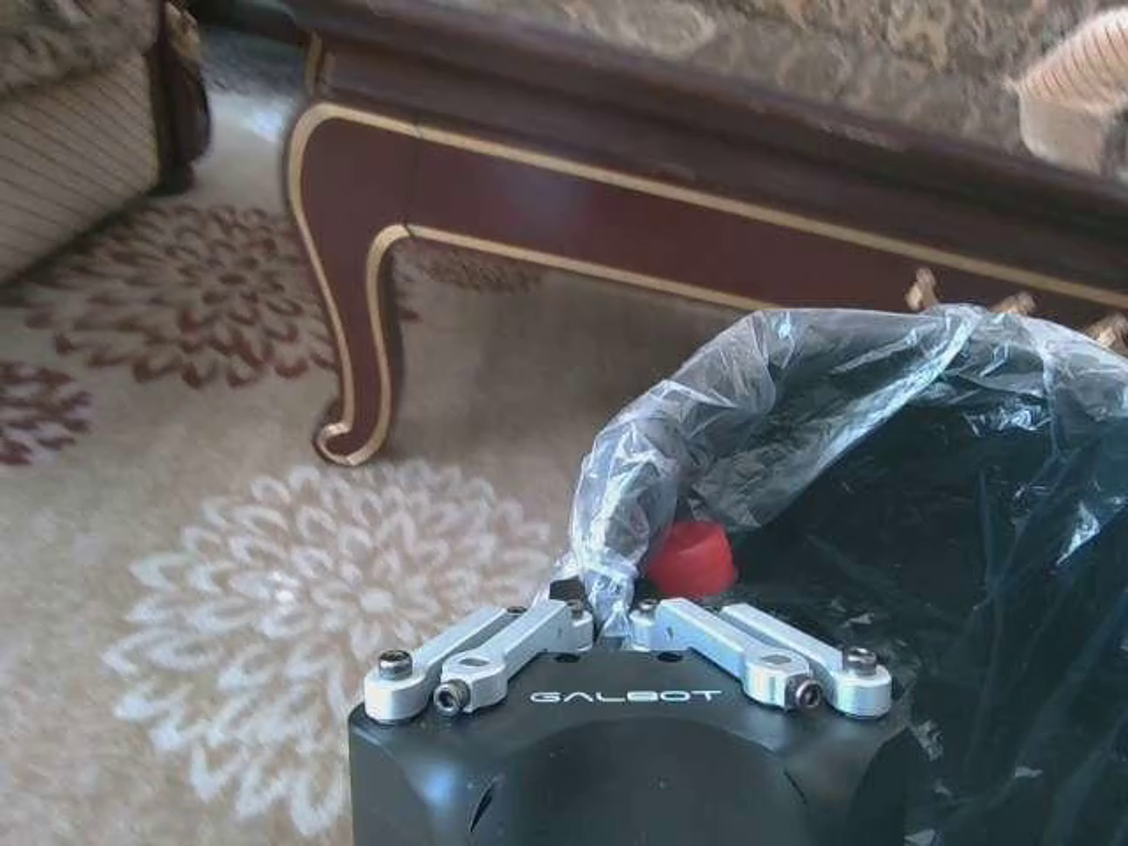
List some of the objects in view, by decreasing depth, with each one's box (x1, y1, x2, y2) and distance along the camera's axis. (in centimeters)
- beige sofa: [0, 0, 164, 282]; 96.4 cm
- brown wooden table: [287, 0, 1128, 465]; 59.6 cm

